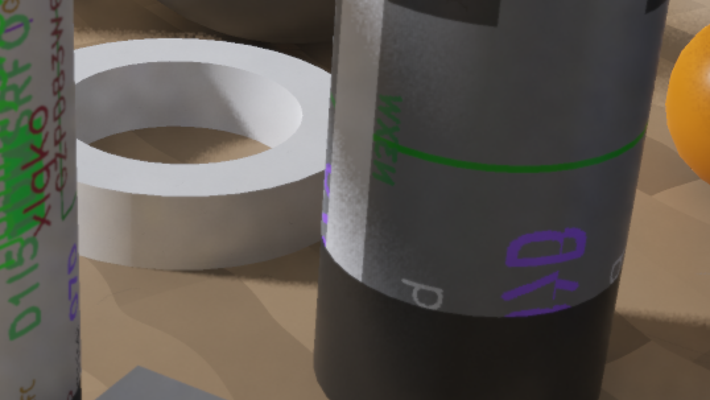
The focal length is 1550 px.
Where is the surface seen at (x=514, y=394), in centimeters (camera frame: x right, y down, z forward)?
(3.8, 4.6, 37.0)

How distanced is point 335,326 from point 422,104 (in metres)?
0.071

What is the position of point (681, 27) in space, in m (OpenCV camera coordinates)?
(0.134, -0.071, 0.642)

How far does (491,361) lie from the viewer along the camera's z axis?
1.194 ft

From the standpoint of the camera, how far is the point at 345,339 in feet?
1.246

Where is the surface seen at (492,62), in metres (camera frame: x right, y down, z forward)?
(0.029, -0.029, 0.329)

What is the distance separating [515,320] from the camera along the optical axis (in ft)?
1.180

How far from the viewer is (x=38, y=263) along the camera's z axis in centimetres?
29.1

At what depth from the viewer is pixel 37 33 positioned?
0.889ft

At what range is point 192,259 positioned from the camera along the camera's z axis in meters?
0.444

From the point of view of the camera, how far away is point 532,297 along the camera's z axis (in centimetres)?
35.8

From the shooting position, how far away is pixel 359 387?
38.0 centimetres

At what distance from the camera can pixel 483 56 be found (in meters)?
0.328
